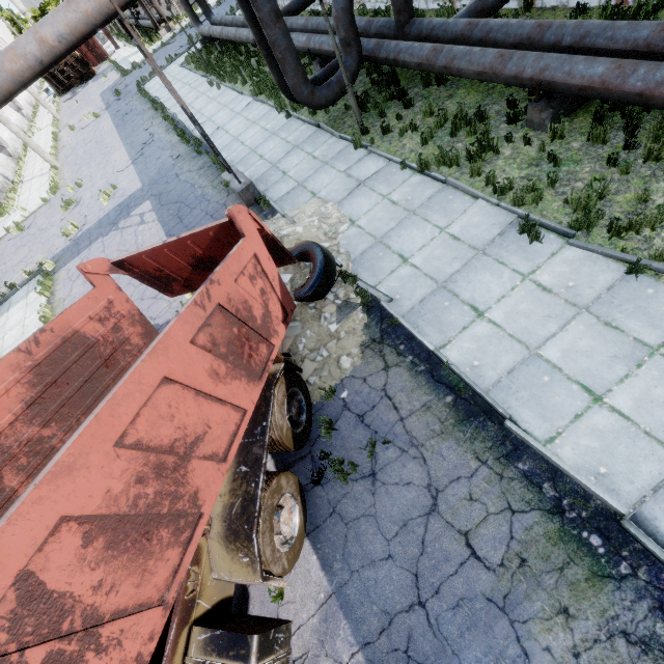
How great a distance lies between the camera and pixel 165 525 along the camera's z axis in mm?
2686

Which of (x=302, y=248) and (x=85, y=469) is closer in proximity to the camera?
(x=85, y=469)

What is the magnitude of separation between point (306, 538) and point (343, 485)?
991 millimetres

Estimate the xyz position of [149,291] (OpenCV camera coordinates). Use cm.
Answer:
(-568, -128, 1035)

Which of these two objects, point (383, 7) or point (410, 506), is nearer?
point (410, 506)

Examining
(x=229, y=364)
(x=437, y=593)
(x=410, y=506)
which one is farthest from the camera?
(x=410, y=506)

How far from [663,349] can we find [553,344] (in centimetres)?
124

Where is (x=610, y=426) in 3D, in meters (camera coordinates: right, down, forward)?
(3.57, 1.22, 4.25)

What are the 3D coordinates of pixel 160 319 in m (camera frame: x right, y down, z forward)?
(-4.85, -0.37, 9.38)

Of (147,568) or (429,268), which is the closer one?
(147,568)

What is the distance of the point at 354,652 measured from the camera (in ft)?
13.6

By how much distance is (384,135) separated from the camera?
9.54 metres

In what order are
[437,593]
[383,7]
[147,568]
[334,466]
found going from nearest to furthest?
1. [147,568]
2. [437,593]
3. [334,466]
4. [383,7]

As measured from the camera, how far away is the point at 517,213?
6.32 metres

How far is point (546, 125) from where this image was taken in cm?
706

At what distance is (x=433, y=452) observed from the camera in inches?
191

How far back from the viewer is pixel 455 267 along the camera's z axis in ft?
20.9

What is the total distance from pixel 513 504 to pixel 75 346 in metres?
6.63

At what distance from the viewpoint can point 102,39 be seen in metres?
54.6

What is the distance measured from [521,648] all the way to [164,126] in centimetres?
2402

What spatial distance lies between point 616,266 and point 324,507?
234 inches

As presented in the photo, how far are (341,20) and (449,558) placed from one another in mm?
12198

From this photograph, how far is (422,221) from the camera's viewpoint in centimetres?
730
